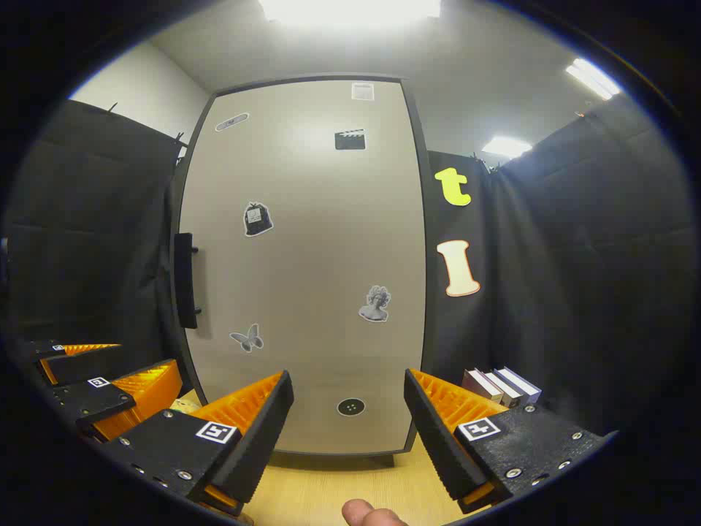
What is the Euclidean distance between the spot at (x=299, y=240) and the handle seen at (x=186, y=280)? Report lengths in m.
0.170 m
How far does the camera sit from the spot at (x=202, y=364)? Report lengths in m.
0.295 m
is the spot at (x=369, y=412) more distant from the lens than the handle seen at (x=186, y=280)
Answer yes or no.
yes
What depth does the camera see the spot at (x=336, y=112) at? Report lengths in m.
0.303 m
The spot at (x=342, y=230) — depth? Report lengths in m.
0.300 m
Depth reading at the spot at (x=299, y=240)? Report lengths in m.
0.300 m
What is the distance between the camera and the spot at (x=354, y=422)? Report lengths in m.
0.306 m
